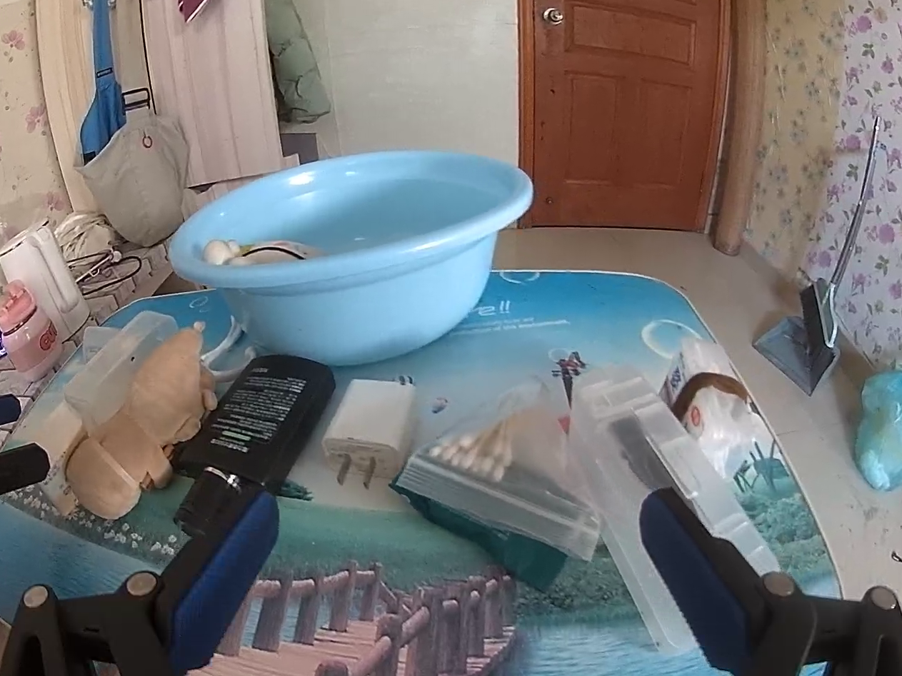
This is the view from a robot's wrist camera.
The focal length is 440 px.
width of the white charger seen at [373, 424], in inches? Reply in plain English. The breadth of the white charger seen at [373, 424] is about 1.6 inches.
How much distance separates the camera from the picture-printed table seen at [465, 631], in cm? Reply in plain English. Seen from the camera, the picture-printed table seen at [465, 631] lies at a depth of 14.6 centimetres.
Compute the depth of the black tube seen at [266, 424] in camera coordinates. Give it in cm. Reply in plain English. Looking through the camera, the black tube seen at [266, 424] is about 20.6 centimetres away.
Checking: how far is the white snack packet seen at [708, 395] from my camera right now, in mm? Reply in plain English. The white snack packet seen at [708, 395] lies at roughly 164 millimetres from the camera.
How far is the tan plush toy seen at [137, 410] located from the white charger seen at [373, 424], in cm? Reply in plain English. Between the tan plush toy seen at [137, 410] and the white charger seen at [373, 424], the distance is 12.9 centimetres.
